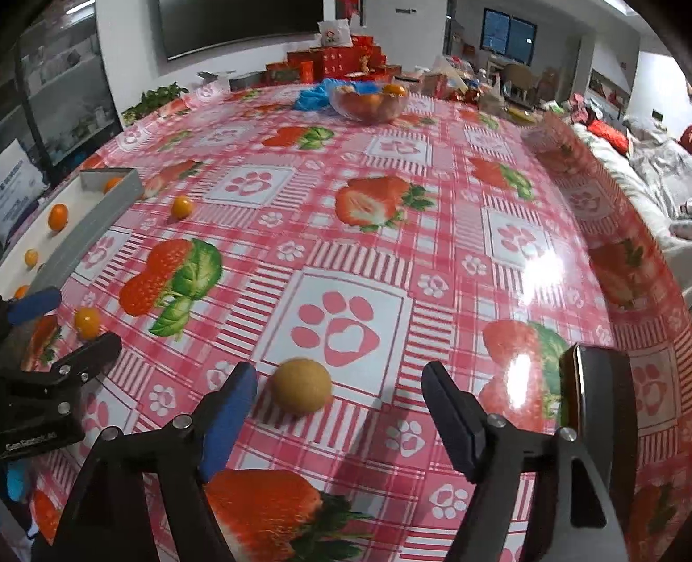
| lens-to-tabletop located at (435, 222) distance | 209 mm. |
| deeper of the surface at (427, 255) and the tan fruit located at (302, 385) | The surface at (427, 255). |
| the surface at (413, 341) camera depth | 145 mm. |
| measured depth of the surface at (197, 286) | 166 mm. |
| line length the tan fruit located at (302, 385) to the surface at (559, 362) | 161 mm. |
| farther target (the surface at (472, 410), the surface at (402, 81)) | The surface at (402, 81). |
